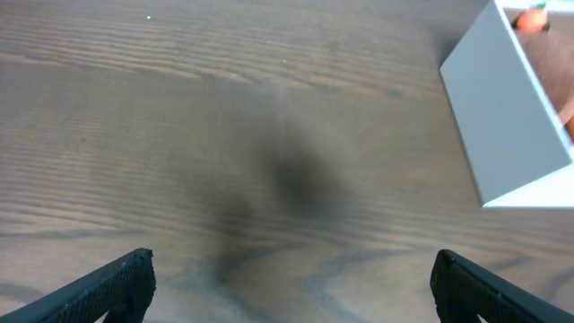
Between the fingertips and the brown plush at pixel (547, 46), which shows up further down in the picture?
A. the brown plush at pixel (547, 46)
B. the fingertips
B.
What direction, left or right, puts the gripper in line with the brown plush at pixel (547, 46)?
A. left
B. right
B.
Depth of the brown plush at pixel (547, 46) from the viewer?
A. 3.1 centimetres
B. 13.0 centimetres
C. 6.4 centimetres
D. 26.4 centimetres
D.
